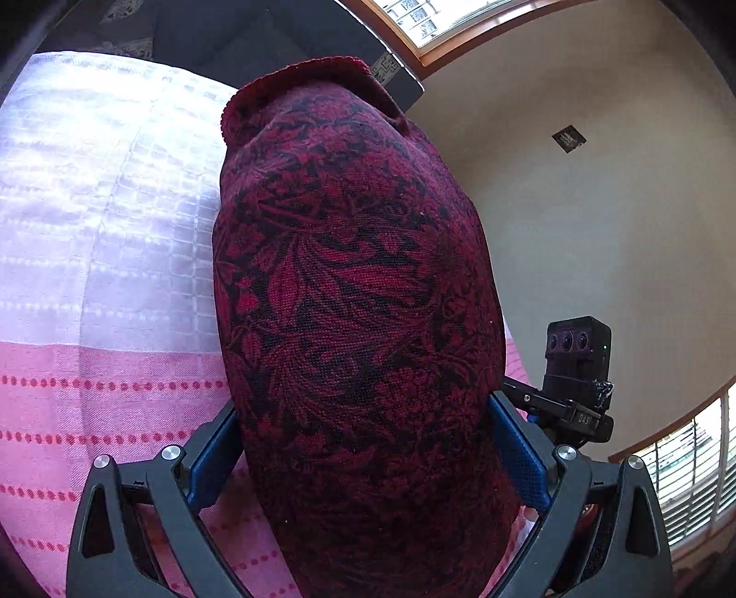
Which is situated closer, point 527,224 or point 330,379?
point 330,379

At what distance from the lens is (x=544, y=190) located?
1.305m

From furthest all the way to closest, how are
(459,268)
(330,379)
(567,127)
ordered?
1. (567,127)
2. (459,268)
3. (330,379)

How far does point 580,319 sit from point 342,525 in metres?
0.261

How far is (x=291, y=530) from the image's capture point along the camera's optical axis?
0.081 m

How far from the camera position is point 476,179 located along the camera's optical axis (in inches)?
60.73

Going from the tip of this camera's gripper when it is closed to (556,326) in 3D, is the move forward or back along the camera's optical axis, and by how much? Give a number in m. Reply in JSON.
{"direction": "forward", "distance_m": 0.125}

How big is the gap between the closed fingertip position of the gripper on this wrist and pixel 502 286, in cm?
154.8

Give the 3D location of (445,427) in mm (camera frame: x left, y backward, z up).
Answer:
(-26, -89, -40)

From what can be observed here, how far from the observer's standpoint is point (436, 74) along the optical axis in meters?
1.040

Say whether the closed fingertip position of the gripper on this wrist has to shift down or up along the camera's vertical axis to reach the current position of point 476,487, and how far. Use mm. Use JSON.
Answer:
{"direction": "down", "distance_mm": 41}

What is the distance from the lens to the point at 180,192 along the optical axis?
0.425 feet

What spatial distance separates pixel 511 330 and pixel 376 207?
1.572 meters

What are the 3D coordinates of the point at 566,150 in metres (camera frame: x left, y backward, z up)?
(-1.184, -1.191, 0.970)

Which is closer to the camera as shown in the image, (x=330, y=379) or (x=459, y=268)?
(x=330, y=379)

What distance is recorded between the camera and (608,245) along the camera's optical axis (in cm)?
109.2

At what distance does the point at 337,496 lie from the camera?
77 mm

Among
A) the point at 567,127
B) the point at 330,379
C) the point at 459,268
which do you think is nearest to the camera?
the point at 330,379

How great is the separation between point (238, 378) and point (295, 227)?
1.99 inches

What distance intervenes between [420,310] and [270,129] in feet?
0.299

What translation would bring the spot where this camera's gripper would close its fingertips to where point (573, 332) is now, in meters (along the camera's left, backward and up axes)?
(-0.199, -0.093, 0.014)

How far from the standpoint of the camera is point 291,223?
0.080 m

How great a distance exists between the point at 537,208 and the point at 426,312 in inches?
65.91

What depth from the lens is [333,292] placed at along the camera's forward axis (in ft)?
0.261

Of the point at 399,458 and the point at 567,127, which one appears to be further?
the point at 567,127

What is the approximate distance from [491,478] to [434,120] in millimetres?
1734

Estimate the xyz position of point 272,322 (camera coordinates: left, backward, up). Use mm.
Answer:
(28, -78, -3)
